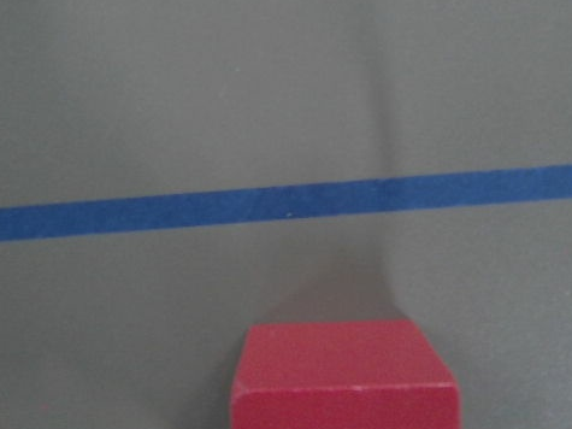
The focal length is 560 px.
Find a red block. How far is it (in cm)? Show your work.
Pixel: (366, 383)
Edges: (234, 383), (455, 383)
Span in the image = 455 - 234 = 221 px
Actual span ≈ 5.0 cm
Distance = focal length * actual span / span in the image = 560 * 5.0 / 221 = 12.7 cm
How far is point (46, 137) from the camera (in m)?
0.17
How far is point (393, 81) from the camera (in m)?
0.17
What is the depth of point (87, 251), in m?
0.17
